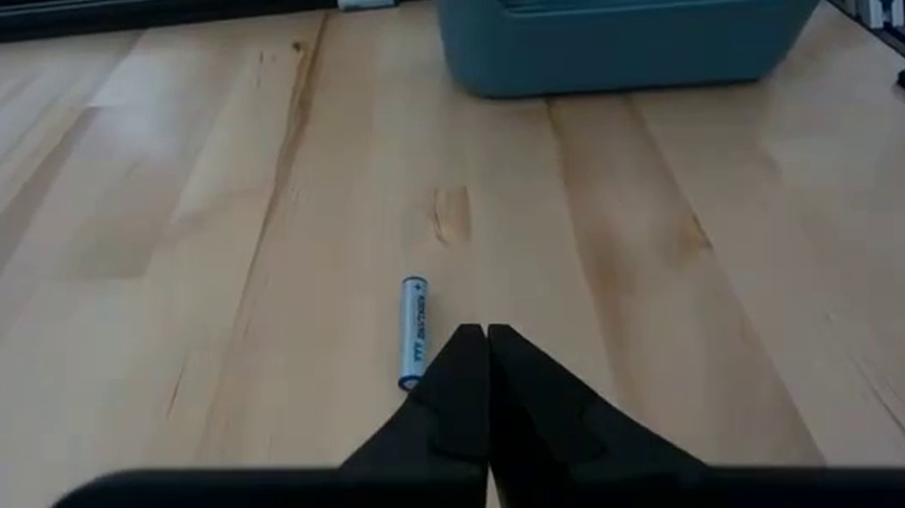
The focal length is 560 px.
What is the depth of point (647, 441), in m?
0.062
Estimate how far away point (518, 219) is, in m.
0.236
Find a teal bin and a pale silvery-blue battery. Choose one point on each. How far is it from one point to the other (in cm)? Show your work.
Teal bin: at (576, 14), depth ≈ 26.3 cm
Pale silvery-blue battery: at (412, 315), depth ≈ 19.4 cm
Difference across the image ≈ 15.4 cm
Depth difference = 26.3 − 19.4 = 6.9 cm
Distance = √(difference across the image² + depth difference²) = √(15.4² + 6.9²) = 16.9 cm
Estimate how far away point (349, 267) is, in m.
0.226
